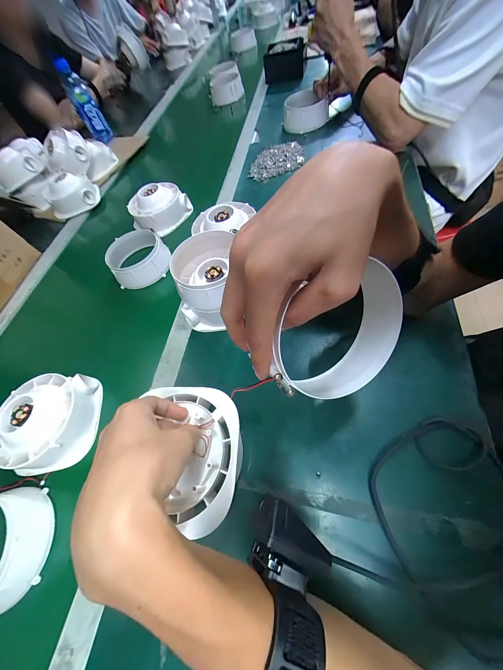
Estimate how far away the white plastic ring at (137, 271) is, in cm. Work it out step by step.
Edges: (114, 276), (165, 244)
True size: about 13.1 cm
Size in the image = sqrt((165 - 114)^2 + (276 - 244)^2) = 60 px
Focal length: about 240 px
Depth = focal length * true size / size in the image = 240 * 13.1 / 60 = 52.4 cm
